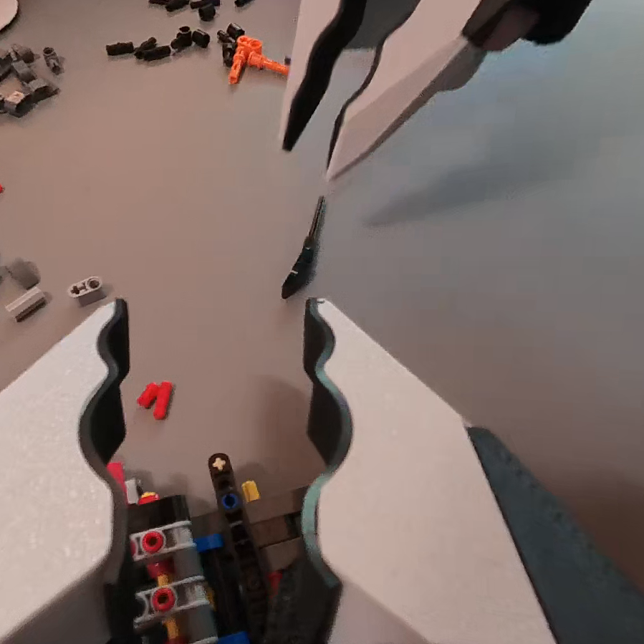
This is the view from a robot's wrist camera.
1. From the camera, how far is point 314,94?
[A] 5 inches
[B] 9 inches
B
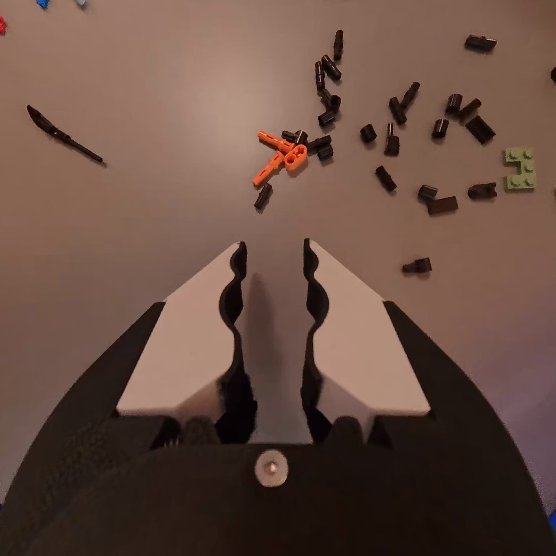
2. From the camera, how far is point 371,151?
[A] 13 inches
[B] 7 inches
B
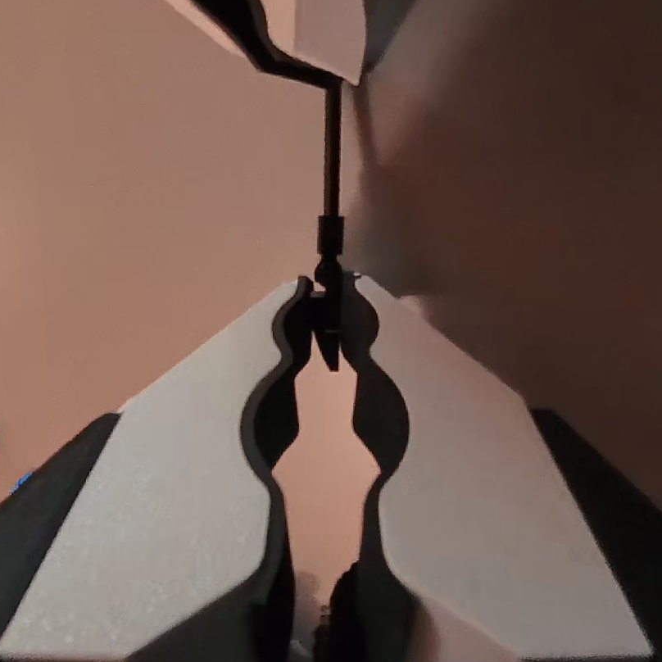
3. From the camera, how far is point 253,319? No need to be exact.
5 inches.
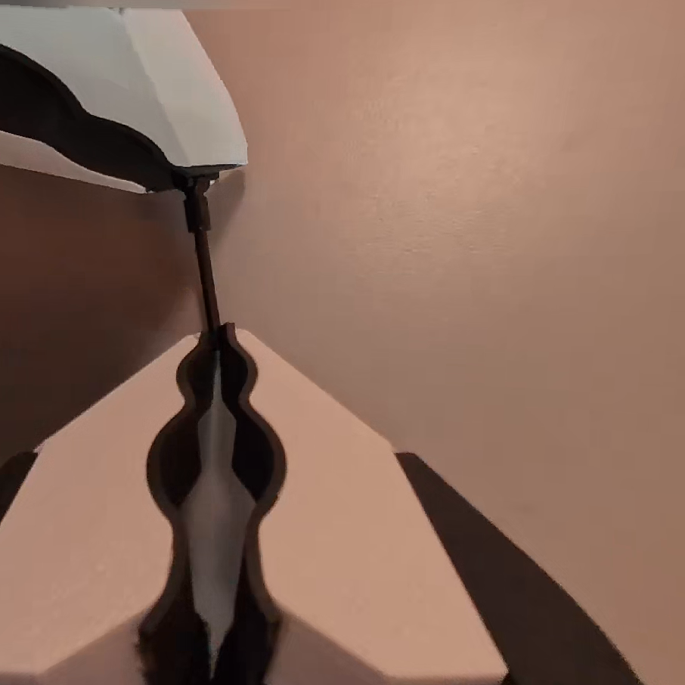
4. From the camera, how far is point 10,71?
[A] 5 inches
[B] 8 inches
A
